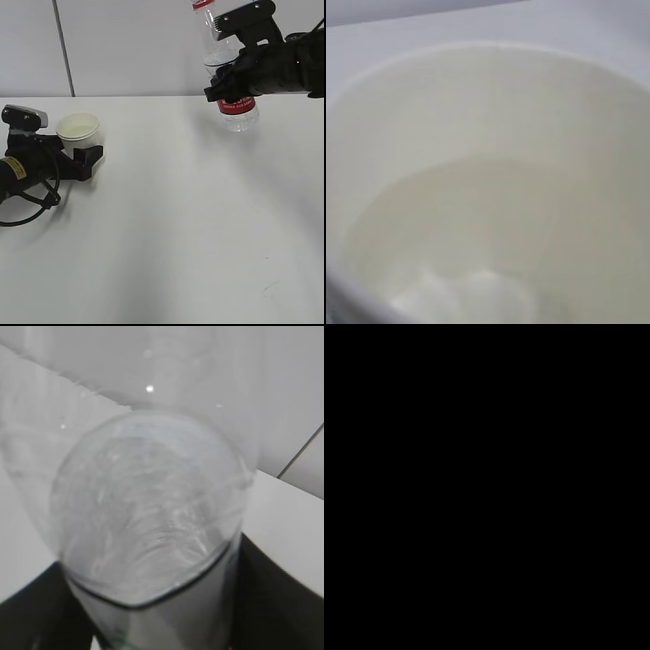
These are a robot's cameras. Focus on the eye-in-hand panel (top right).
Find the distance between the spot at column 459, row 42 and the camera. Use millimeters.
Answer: 316 mm
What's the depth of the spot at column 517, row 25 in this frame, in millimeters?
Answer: 342 mm
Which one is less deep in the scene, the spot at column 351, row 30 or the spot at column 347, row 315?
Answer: The spot at column 347, row 315
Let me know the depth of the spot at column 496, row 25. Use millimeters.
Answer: 339 mm
